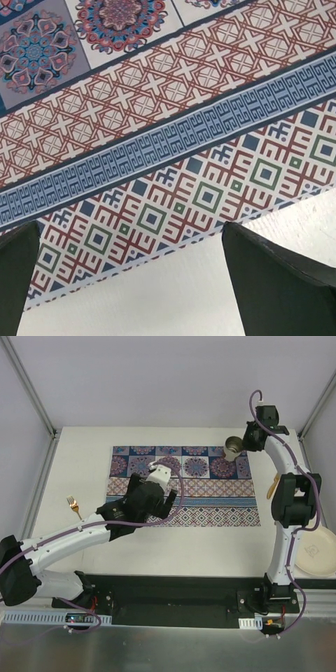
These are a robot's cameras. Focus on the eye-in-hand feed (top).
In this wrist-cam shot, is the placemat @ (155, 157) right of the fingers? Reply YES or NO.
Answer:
YES
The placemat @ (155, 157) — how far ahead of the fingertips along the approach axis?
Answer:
Roughly 158 mm.
